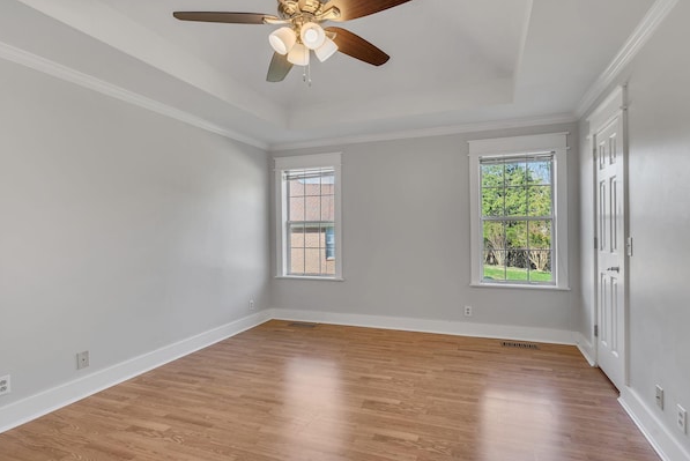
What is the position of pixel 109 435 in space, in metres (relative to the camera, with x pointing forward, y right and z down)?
(2.38, -1.48, 1.29)

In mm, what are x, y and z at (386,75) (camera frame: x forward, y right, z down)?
(3733, 421, -1561)

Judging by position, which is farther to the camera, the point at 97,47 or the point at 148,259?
the point at 148,259

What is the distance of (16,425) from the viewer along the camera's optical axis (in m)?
2.48

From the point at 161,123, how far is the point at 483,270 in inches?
150

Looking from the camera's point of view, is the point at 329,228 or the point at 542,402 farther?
the point at 329,228

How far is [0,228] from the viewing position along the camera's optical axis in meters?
2.45

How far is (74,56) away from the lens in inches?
102

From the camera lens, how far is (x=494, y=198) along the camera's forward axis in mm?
4325

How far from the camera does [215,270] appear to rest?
4.31m

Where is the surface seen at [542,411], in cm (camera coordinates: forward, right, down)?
(254, 135, 124)

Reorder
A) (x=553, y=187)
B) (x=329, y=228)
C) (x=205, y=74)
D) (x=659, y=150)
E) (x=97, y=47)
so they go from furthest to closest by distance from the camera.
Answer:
(x=329, y=228), (x=553, y=187), (x=205, y=74), (x=97, y=47), (x=659, y=150)

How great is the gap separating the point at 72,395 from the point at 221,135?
2902 mm

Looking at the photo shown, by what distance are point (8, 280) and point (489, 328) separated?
4355 millimetres

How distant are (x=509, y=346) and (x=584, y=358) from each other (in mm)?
680

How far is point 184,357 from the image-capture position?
149 inches

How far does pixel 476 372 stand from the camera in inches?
128

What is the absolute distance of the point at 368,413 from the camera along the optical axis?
2.57 metres

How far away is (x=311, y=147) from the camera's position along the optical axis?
5.11 metres

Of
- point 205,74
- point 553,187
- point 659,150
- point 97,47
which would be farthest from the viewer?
point 553,187

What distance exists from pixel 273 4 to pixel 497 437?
3223mm

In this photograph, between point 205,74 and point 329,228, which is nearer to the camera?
point 205,74

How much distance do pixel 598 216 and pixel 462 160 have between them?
1.57 meters
